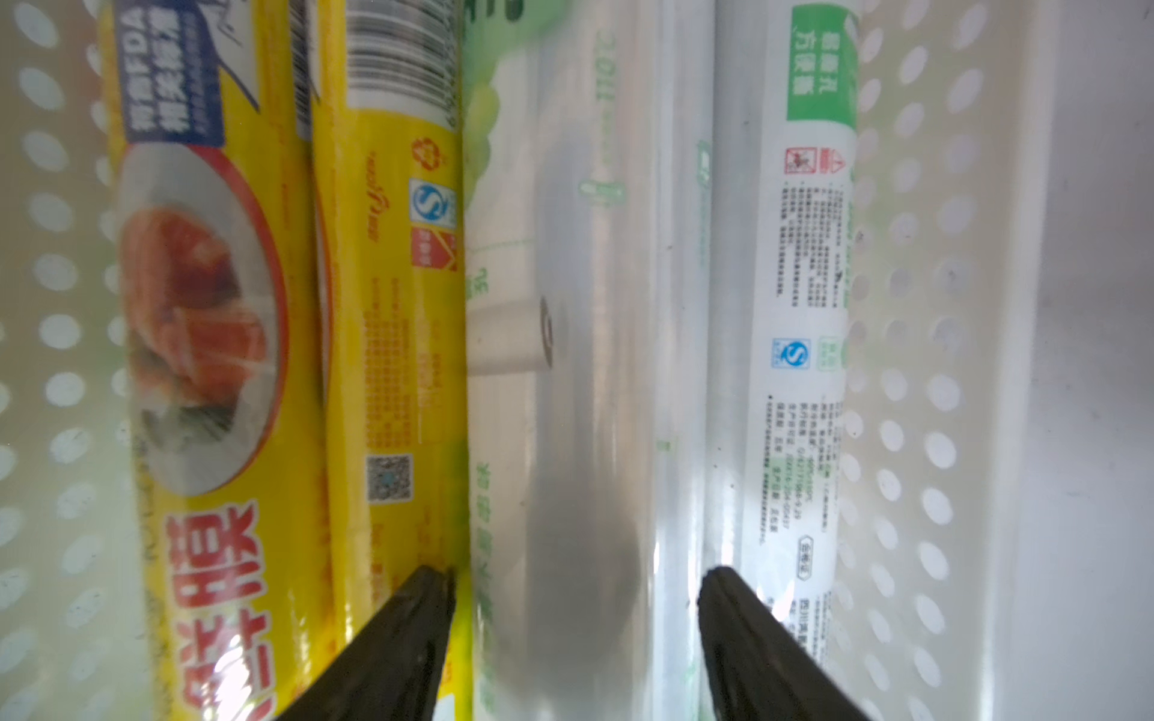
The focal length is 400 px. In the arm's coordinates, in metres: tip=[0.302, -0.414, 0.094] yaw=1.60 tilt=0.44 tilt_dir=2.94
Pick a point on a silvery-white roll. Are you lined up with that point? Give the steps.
Silvery-white roll: pixel (581, 313)
Spot straight below the gripper: (576, 586)
Error right in the picture ≈ 0.001 m
Error up in the picture ≈ 0.060 m
Picture right, in the arm's axes = (cos(yaw), sin(yaw)) = (cos(1.60), sin(1.60)) = (-0.029, 1.000)
Picture up, in the arm's axes = (-sin(yaw), cos(yaw)) = (-1.000, -0.029)
Move = error right · picture right + error up · picture up = 0.001 · (-0.029, 1.000) + 0.060 · (-1.000, -0.029) = (-0.060, -0.001) m
Goal = tip + move = (0.302, -0.414) + (-0.060, -0.001) = (0.242, -0.415) m
Length of the move = √((-0.060)² + (-0.001)²) = 0.060 m
Lined up (within 0.02 m)? 0.060 ≥ 0.02, so no
